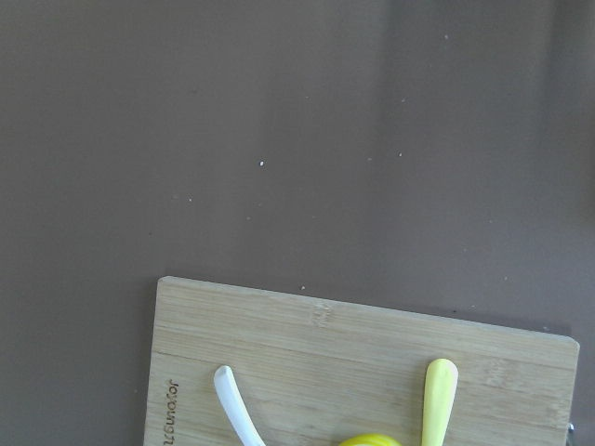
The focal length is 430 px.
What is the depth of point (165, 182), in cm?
38.0
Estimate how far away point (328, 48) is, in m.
0.35
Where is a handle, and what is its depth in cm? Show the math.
Position in the image: (441, 375)
Edges: (424, 401), (452, 404)
Span in pixels = sqrt((452 - 424)**2 + (404 - 401)**2) = 28 px
Real span ~ 2.0 cm
Distance = focal length * real span / span in pixels = 430 * 2.0 / 28 = 30.7 cm
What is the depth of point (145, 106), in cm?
38.2
